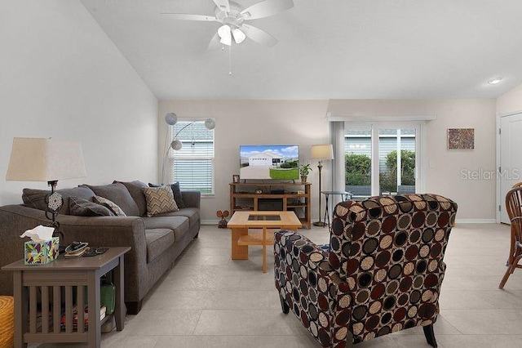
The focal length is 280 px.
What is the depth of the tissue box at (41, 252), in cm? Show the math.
Edges: (23, 251), (59, 251)
True span ≈ 19.6 cm
Span in the image = 59 - 23 = 36 px
Depth = focal length · true span / span in the image = 280 · 19.6 / 36 = 152.4 cm
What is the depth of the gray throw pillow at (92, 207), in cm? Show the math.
Edges: (68, 207), (112, 212)
True span ≈ 32.4 cm
Span in the image = √((112 - 68)² + (212 - 207)²) = 44 px
Depth = focal length · true span / span in the image = 280 · 32.4 / 44 = 206.2 cm
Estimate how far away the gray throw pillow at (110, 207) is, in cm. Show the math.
Edges: (93, 196), (125, 216)
True span ≈ 34.0 cm
Span in the image = √((125 - 93)² + (216 - 196)²) = 38 px
Depth = focal length · true span / span in the image = 280 · 34.0 / 38 = 250.5 cm
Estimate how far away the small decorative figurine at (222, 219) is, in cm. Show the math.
Edges: (222, 210), (222, 228)
True span ≈ 32.7 cm
Span in the image = 228 - 210 = 18 px
Depth = focal length · true span / span in the image = 280 · 32.7 / 18 = 508.7 cm
